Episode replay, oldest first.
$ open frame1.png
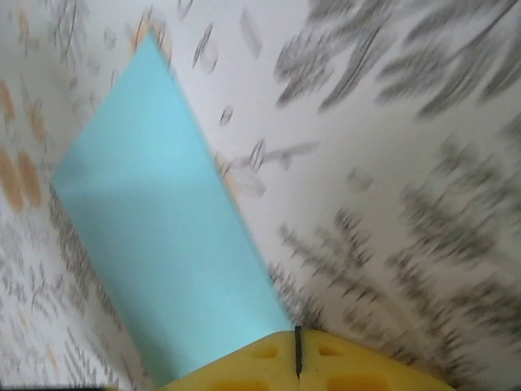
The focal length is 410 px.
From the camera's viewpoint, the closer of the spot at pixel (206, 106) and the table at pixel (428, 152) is the table at pixel (428, 152).
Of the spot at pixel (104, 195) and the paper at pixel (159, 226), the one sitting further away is the spot at pixel (104, 195).
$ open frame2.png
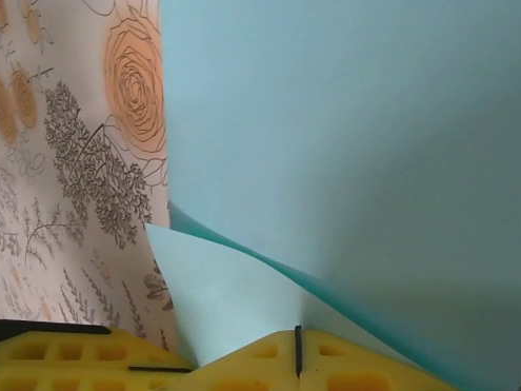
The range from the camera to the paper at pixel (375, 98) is 6.9 cm.
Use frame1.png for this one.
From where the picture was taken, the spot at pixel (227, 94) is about 9.1 cm away.
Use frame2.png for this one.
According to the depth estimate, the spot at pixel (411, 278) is 7.3 cm from the camera.
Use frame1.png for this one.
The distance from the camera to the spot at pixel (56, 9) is 14.1 cm.
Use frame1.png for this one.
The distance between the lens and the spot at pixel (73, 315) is 22.8 cm.
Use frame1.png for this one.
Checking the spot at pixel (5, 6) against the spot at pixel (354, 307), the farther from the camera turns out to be the spot at pixel (5, 6).
